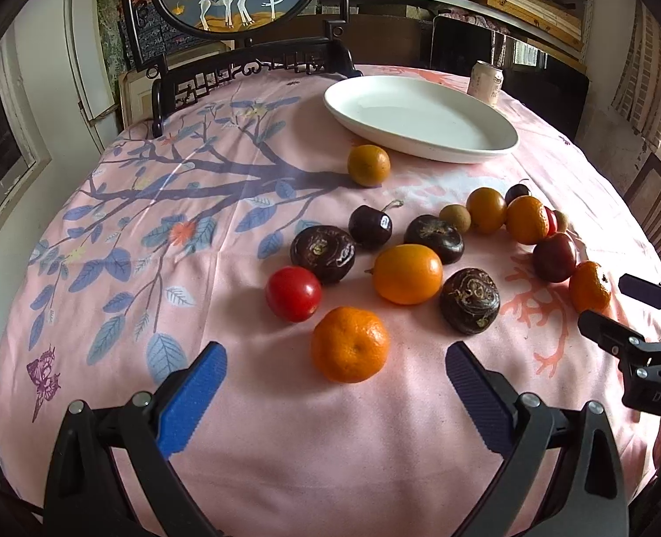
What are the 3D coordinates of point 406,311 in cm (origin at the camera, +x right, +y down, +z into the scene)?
(4.5, 2.6, 15.4)

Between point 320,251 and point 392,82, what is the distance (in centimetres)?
35.6

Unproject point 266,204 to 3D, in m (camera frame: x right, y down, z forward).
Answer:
(-0.052, -0.052, 0.211)

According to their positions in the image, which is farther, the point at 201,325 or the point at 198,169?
the point at 198,169

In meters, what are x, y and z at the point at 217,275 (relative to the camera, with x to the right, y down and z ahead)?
(-0.076, 0.005, 0.170)

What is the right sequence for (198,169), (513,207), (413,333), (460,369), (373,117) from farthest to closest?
1. (373,117)
2. (198,169)
3. (513,207)
4. (413,333)
5. (460,369)

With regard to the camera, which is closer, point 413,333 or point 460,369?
point 460,369

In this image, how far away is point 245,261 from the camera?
0.579 ft

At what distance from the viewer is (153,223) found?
207 millimetres

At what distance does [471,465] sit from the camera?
3.86 inches

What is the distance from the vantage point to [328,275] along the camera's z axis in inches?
6.23

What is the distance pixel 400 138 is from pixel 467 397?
212mm

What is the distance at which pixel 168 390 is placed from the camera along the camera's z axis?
0.071 metres

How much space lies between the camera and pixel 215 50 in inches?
31.43

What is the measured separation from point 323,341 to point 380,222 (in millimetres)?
89

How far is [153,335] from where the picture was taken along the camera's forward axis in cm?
14.3

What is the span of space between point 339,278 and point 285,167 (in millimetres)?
136

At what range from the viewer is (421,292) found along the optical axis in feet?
0.464

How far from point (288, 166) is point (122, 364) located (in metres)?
0.216

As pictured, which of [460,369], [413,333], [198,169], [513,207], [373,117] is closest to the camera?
[460,369]

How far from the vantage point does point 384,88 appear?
347mm

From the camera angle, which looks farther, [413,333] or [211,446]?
[413,333]

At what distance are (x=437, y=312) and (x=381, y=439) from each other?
0.266 ft
